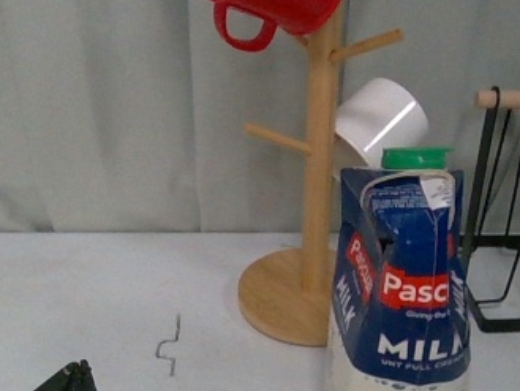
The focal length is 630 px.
Someone says the wooden mug tree is nearer to the camera than the green cap at (397, 159). Are they right? -> no
Suppose a gust pushed the green cap at (397, 159) rightward in the camera's view. Would that bring it nearer to the wooden mug tree side to side? -> no
Dragging both straight at the camera, does the green cap at (397, 159) reach it after the wooden mug tree? -> no
Is the green cap at (397, 159) closest to the left or right edge of the photo? -> right
